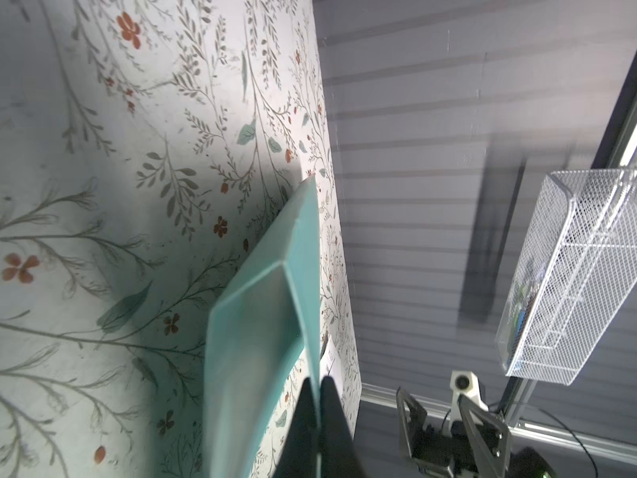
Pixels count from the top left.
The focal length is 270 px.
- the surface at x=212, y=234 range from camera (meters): 0.215
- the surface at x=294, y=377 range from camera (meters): 0.379
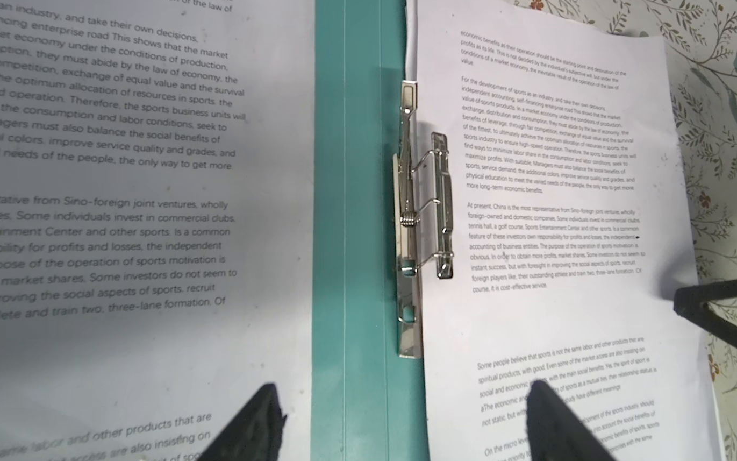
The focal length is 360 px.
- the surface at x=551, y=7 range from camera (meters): 0.244
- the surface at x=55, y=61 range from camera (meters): 0.154
